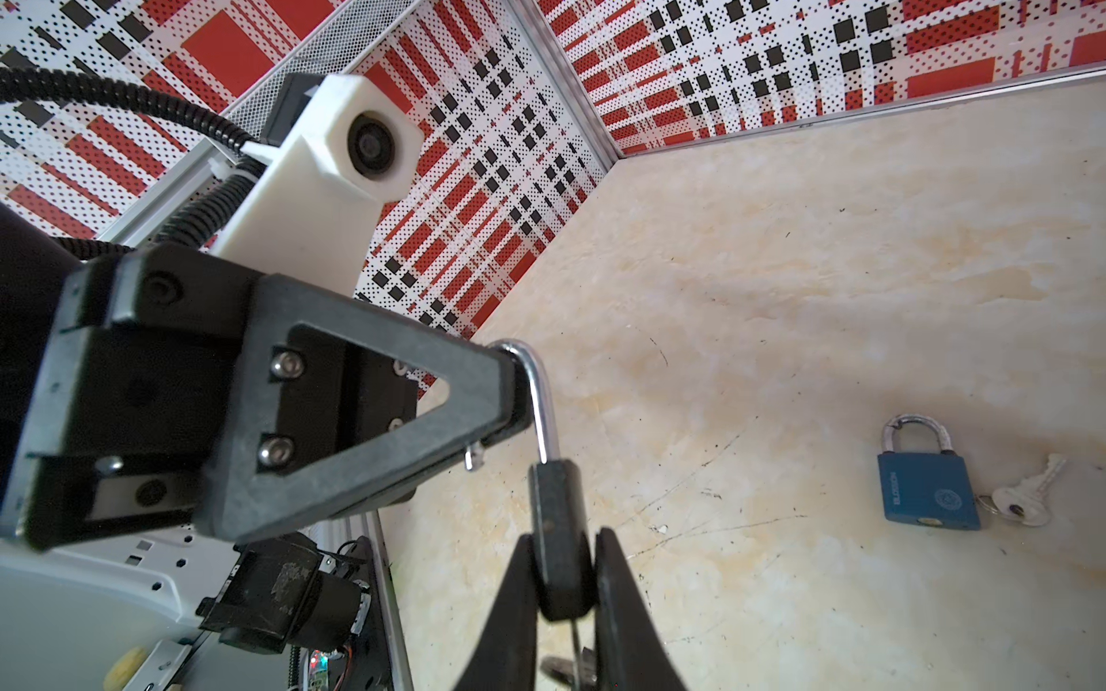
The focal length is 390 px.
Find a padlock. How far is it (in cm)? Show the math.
Location: (927, 485)
Opposite edges: (919, 414), (933, 526)
Size in pixels = √((933 − 919)² + (526 − 414)²) = 113 px
Actual size ≈ 6.4 cm
Depth = focal length × actual size / size in pixels = 390 × 6.4 / 113 = 22.1 cm
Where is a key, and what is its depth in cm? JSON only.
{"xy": [1019, 500], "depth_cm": 19.7}
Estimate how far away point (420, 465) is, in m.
0.093
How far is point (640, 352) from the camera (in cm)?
42.3
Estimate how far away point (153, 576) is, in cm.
31.2
